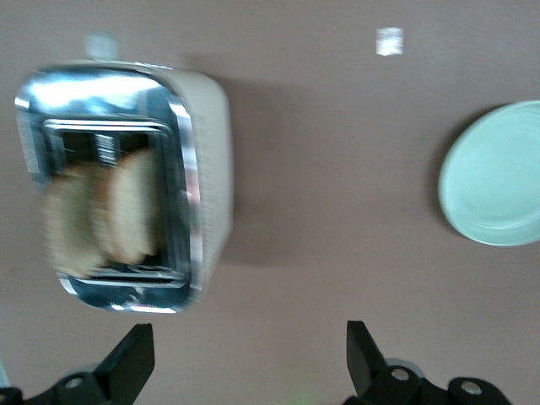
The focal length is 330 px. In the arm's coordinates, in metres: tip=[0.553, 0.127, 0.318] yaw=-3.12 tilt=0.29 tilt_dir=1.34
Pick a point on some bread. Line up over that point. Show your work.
Bread: pixel (73, 253)
Where the gripper would land: (282, 168)
Error right in the image ≈ -0.176 m
Error up in the image ≈ -0.024 m
Image right, in the arm's axes = (cos(yaw), sin(yaw)) = (cos(-3.12), sin(-3.12)) = (-1.000, -0.022)
Image up, in the arm's axes = (-sin(yaw), cos(yaw)) = (0.022, -1.000)
Move = error right · image right + error up · image up = -0.176 · (-1.000, -0.022) + (-0.024) · (0.022, -1.000) = (0.175, 0.028) m
Goal = tip + move = (0.553, 0.127) + (0.175, 0.028) = (0.728, 0.155) m
Length of the move = √(0.175² + 0.028²) = 0.177 m
Lined up before the move (within 0.02 m)? 0.177 ≥ 0.02, so no
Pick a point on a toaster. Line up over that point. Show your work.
Toaster: pixel (85, 110)
Where the gripper would land: (282, 168)
Error right in the image ≈ -0.157 m
Error up in the image ≈ 0.096 m
Image right, in the arm's axes = (cos(yaw), sin(yaw)) = (cos(-3.12), sin(-3.12)) = (-1.000, -0.022)
Image up, in the arm's axes = (-sin(yaw), cos(yaw)) = (0.022, -1.000)
Move = error right · image right + error up · image up = -0.157 · (-1.000, -0.022) + 0.096 · (0.022, -1.000) = (0.159, -0.093) m
Goal = tip + move = (0.553, 0.127) + (0.159, -0.093) = (0.712, 0.034) m
Length of the move = √(0.159² + (-0.093)²) = 0.184 m
Lined up before the move (within 0.02 m)? 0.184 ≥ 0.02, so no
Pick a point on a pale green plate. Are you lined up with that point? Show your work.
Pale green plate: pixel (490, 173)
Where the gripper would land: (282, 168)
Error right in the image ≈ 0.286 m
Error up in the image ≈ -0.004 m
Image right, in the arm's axes = (cos(yaw), sin(yaw)) = (cos(-3.12), sin(-3.12)) = (-1.000, -0.022)
Image up, in the arm's axes = (-sin(yaw), cos(yaw)) = (0.022, -1.000)
Move = error right · image right + error up · image up = 0.286 · (-1.000, -0.022) + (-0.004) · (0.022, -1.000) = (-0.286, -0.002) m
Goal = tip + move = (0.553, 0.127) + (-0.286, -0.002) = (0.267, 0.125) m
Length of the move = √((-0.286)² + (-0.002)²) = 0.286 m
Lined up (within 0.02 m)? 0.286 ≥ 0.02, so no
